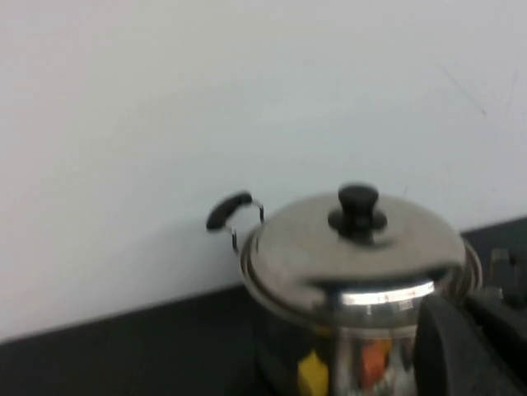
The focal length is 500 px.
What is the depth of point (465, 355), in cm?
8.5
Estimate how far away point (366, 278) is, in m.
0.439
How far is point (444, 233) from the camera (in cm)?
50.7
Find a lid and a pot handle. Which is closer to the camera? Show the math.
Lid: pixel (352, 257), depth: about 46.3 cm
Pot handle: pixel (227, 206), depth: about 59.2 cm
Comparison: 46.3 < 59.2
Closer to the camera: lid
